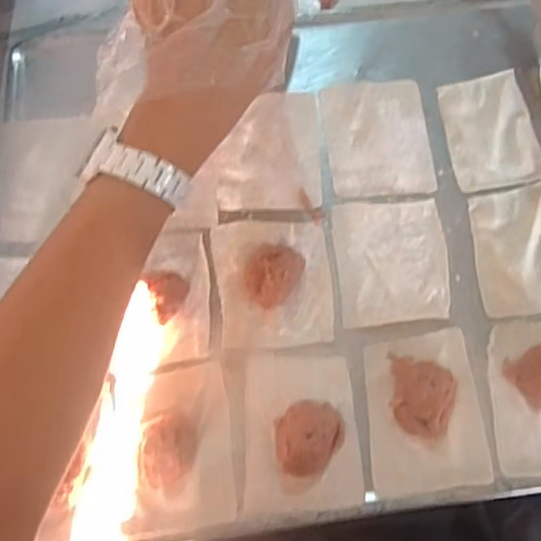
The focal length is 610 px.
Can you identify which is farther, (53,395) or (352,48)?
(352,48)

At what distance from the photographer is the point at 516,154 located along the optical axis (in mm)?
405

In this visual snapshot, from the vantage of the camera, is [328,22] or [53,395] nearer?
[53,395]

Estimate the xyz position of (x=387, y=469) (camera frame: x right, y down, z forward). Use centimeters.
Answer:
(7.0, 11.3, 37.8)

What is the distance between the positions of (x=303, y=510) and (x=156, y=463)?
0.09 meters

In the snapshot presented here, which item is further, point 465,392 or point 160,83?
point 465,392

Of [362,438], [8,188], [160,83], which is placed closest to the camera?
[160,83]

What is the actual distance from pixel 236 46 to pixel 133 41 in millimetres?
56

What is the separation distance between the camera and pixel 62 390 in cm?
29.3

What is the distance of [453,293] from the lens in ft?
1.29

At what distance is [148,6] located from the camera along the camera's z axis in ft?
1.02

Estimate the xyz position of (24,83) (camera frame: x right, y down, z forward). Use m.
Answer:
(-0.174, -0.135, 0.439)

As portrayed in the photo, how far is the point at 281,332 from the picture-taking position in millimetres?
397

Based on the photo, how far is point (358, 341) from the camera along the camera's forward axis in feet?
1.29

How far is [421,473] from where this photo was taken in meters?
0.38

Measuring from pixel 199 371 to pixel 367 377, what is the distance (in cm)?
10.3

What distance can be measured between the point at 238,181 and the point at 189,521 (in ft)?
0.67

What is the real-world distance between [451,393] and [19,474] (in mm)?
228

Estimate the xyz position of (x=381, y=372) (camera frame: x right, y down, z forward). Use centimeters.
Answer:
(6.9, 6.1, 39.0)

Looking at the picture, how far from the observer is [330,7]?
17.03 inches

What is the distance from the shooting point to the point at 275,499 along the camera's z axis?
0.38m

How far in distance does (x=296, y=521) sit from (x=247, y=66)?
0.26 meters

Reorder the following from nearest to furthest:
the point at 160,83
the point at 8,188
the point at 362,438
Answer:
the point at 160,83 → the point at 362,438 → the point at 8,188
